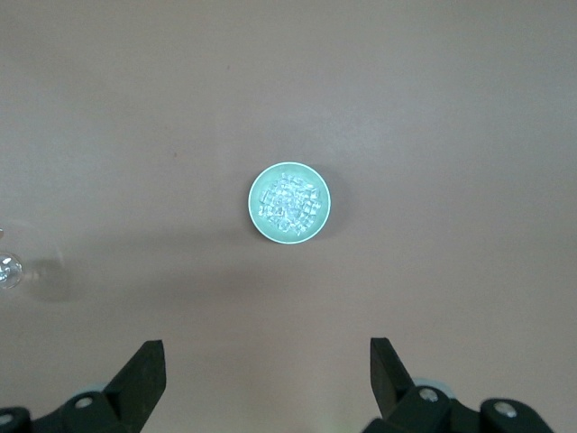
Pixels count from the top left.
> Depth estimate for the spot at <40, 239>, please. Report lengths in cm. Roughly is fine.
63 cm.
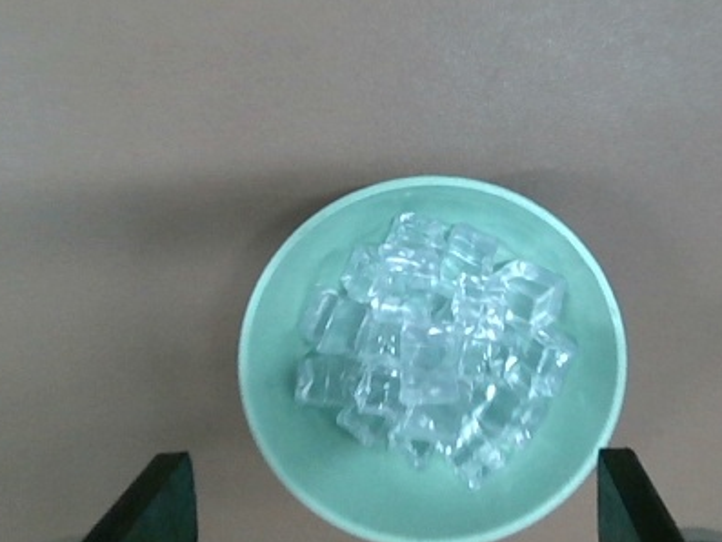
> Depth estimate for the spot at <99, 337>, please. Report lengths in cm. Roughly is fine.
31 cm.
